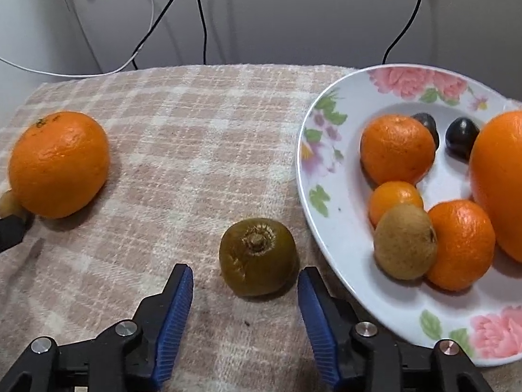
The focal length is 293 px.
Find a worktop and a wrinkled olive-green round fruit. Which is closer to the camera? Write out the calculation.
Worktop: at (193, 126), depth ≈ 19.8 cm
Wrinkled olive-green round fruit: at (258, 256), depth ≈ 10.8 cm
Depths: 10.8 < 19.8
Closer to the camera: wrinkled olive-green round fruit
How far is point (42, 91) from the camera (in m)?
0.297
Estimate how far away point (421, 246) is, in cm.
8.4
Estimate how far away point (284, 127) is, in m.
0.185
